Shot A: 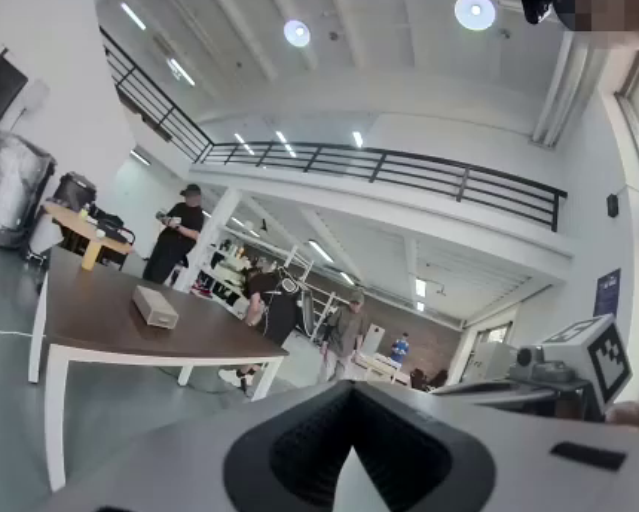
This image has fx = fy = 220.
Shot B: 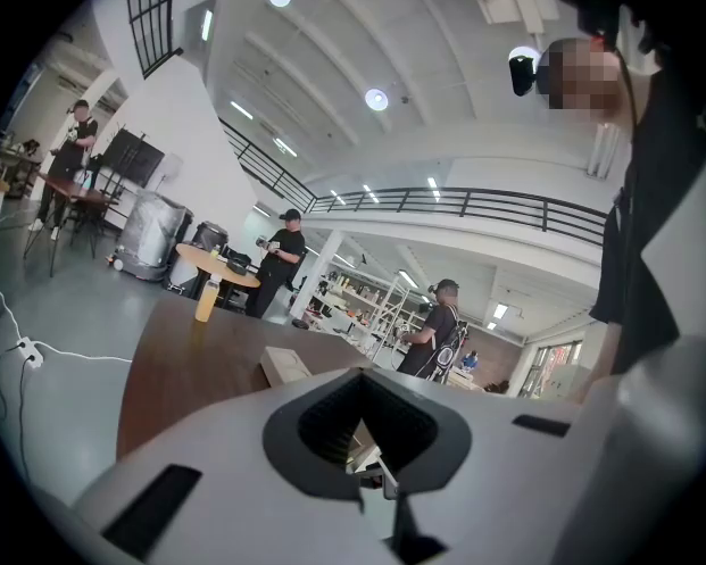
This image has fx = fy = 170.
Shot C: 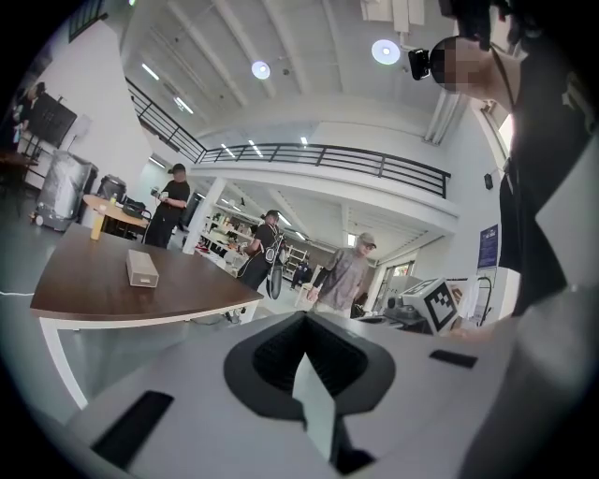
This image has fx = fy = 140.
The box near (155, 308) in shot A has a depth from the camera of 76cm.
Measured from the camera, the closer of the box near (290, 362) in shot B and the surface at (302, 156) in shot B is the box near (290, 362) in shot B.
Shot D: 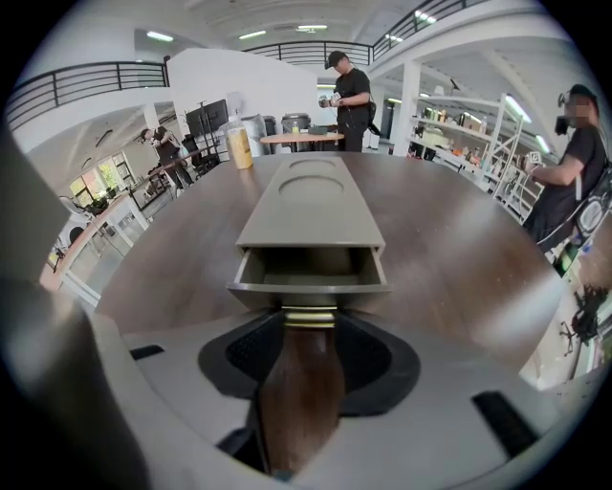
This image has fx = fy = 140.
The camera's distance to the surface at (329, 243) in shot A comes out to 496cm.
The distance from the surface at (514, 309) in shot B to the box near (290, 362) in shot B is 402cm.
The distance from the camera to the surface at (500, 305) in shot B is 274cm.
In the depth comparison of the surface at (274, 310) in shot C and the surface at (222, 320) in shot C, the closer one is the surface at (222, 320) in shot C.
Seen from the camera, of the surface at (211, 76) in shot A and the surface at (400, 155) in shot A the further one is the surface at (211, 76) in shot A.
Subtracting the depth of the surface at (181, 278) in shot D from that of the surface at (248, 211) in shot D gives 10cm.
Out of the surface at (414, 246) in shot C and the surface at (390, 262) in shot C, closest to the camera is the surface at (414, 246) in shot C.
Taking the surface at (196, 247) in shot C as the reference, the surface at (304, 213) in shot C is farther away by 152cm.
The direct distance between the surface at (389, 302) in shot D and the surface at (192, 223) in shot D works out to 33cm.
